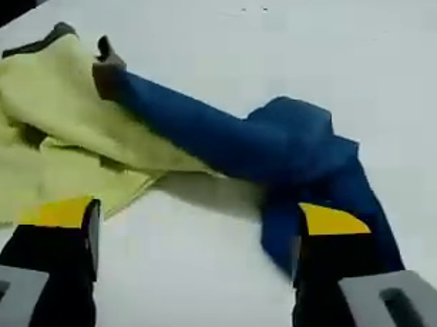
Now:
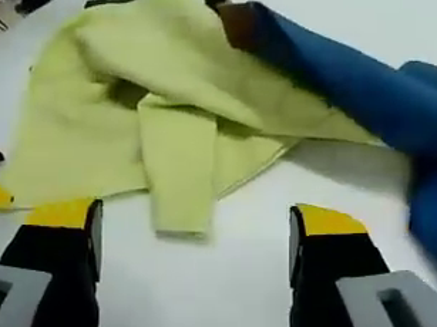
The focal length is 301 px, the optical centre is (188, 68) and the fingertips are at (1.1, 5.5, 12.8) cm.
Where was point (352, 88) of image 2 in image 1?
[196, 132]
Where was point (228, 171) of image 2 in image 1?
[106, 200]
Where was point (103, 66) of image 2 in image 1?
[13, 112]
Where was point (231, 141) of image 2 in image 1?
[110, 175]
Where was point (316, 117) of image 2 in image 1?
[174, 155]
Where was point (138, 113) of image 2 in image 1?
[40, 152]
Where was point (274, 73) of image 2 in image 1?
[135, 120]
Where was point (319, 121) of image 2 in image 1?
[178, 158]
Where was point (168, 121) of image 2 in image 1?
[63, 159]
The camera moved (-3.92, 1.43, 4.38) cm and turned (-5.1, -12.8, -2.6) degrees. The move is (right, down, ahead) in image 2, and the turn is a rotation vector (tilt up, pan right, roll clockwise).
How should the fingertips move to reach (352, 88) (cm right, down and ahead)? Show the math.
In image 1: (196, 132)
Lens distortion: too large to triangulate
Depth ≈ 13.4 cm
Right of the camera ≈ 8.1 cm
Down from the camera ≈ 1.0 cm
From the fingertips = (right, down, depth) − fingertips = (8.1, 1.0, 13.4) − (1.1, 5.5, 12.8) = (7.0, -4.5, 0.6) cm
Between the fingers? no
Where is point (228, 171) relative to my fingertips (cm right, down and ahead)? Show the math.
In image 1: (106, 200)
Lens distortion: too large to triangulate
Depth ≈ 16.7 cm
Right of the camera ≈ 2.3 cm
Down from the camera ≈ 6.0 cm
From the fingertips = (right, down, depth) − fingertips = (2.3, 6.0, 16.7) − (1.1, 5.5, 12.8) = (1.2, 0.5, 3.9) cm
Between the fingers? no
